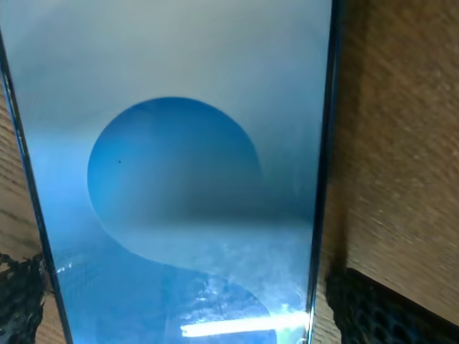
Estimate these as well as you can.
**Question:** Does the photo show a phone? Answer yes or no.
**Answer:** Yes.

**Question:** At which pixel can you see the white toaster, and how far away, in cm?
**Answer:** I can't spot any white toaster.

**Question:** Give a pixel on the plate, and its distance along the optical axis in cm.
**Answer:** I don't see any plate in this image.

